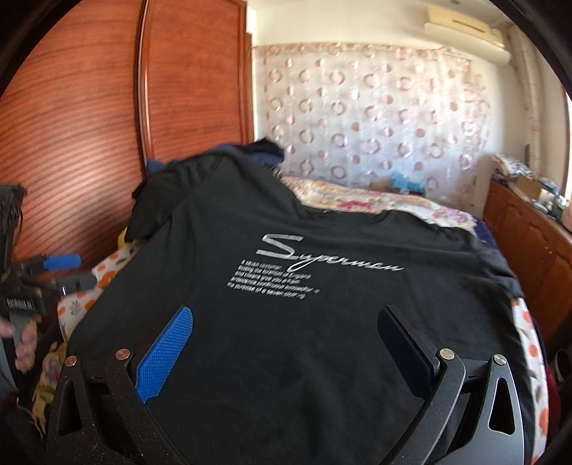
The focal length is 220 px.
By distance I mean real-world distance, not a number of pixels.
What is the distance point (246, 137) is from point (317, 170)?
3.259 feet

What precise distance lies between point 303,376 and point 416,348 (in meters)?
0.136

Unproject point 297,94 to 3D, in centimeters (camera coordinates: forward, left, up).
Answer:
(180.2, -12.9, 142.8)

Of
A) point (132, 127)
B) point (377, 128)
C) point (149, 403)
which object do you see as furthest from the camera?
point (377, 128)

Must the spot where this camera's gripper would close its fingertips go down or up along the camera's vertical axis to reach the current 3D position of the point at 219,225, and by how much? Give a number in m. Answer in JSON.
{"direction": "up", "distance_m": 0.065}

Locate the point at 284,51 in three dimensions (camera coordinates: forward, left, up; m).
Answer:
(1.598, 0.007, 1.897)

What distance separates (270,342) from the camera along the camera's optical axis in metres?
0.206

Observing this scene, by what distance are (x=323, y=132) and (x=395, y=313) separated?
213.6 cm

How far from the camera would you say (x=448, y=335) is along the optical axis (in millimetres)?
184

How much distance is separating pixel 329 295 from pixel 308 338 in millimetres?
68

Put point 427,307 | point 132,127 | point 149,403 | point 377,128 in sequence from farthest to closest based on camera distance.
point 377,128
point 132,127
point 427,307
point 149,403

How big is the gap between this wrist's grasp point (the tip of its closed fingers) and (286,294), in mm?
136

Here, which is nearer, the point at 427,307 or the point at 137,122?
the point at 427,307

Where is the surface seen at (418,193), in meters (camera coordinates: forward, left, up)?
(1.621, -1.149, 0.415)

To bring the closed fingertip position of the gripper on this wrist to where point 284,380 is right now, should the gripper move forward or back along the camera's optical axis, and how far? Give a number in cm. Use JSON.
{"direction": "forward", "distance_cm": 3.9}

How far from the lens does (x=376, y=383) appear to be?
0.520 ft

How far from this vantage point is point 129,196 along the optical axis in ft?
2.445

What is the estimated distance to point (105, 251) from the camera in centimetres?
68.3

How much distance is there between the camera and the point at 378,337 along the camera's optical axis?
0.665ft

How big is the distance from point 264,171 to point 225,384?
1.362 ft

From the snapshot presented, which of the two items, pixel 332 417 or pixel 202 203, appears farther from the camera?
pixel 202 203

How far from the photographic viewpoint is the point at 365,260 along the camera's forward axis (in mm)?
313

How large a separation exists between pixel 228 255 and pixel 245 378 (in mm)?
195

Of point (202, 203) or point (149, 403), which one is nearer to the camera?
point (149, 403)

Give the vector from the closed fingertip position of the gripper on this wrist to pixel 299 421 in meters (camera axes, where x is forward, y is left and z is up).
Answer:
(0.005, -0.011, -0.107)

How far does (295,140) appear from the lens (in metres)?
2.066

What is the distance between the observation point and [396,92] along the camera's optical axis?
1419mm
